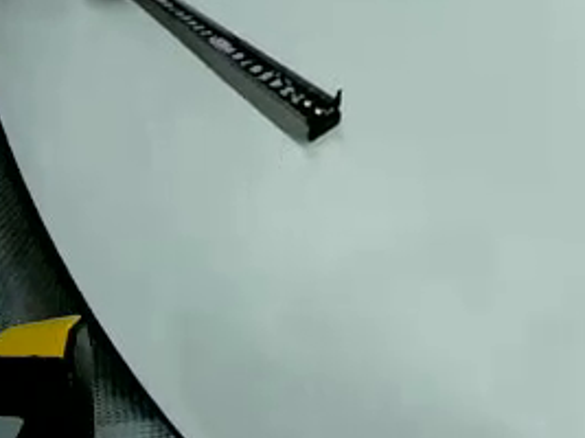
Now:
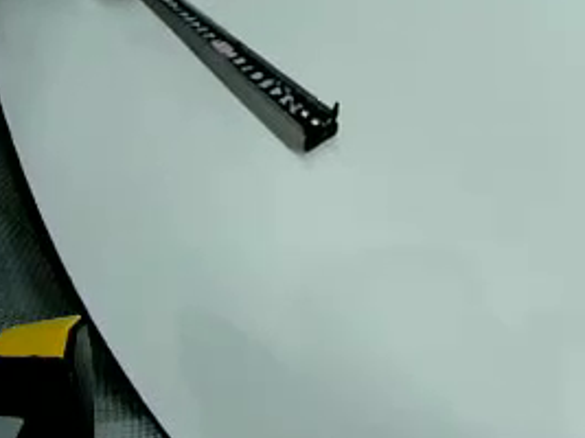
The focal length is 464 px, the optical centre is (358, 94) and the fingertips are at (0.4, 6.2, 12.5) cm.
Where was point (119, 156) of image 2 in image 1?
[119, 155]
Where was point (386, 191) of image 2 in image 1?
[392, 178]
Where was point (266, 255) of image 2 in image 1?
[273, 247]
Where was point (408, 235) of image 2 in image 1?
[416, 221]
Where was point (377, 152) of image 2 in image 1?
[379, 141]
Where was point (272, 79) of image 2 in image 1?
[272, 71]
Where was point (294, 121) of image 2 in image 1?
[297, 112]
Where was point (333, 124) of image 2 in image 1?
[336, 113]
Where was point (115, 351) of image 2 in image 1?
[120, 350]
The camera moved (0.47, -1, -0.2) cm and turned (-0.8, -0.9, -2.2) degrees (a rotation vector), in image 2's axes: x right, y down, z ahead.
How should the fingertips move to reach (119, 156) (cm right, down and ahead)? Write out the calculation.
Same point in image 1: (119, 155)
Lens distortion: too large to triangulate
Depth ≈ 24.5 cm
Right of the camera ≈ -14.0 cm
Down from the camera ≈ 3.6 cm
From the fingertips = (right, down, depth) − fingertips = (-14.0, 3.6, 24.5) − (0.4, 6.2, 12.5) = (-14.4, -2.6, 12.0) cm
Between the fingers? no
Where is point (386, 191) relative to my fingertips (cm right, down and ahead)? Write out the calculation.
Same point in image 1: (392, 178)
Lens distortion: small
Without the rotation = (392, 178) rotated by (0.8, 0.9, 2.2) degrees = (396, 173)
Shift in y = 173 − 191 = -18 px
Pixels from centre = 173 − 94 = 79 px
Depth = (focal length × move down − pixels from centre × move ahead) / shift = (464 × (-1) − 79 × (-0.2)) / (-18) = (-464 − (-15.8)) / (-18) = -448.2 / (-18) = 24.9 cm
Right of the camera = (x − centre x) × depth / focal length = (386 − 358) × 24.9 / 464 = 1.5 cm
Down from the camera = (y − centre y) × depth / focal length = (191 − 94) × 24.9 / 464 = 5.2 cm
From the fingertips = (right, down, depth) − fingertips = (1.5, 5.2, 24.9) − (0.4, 6.2, 12.5) = (1.1, -1.0, 12.4) cm
Between the fingers? no
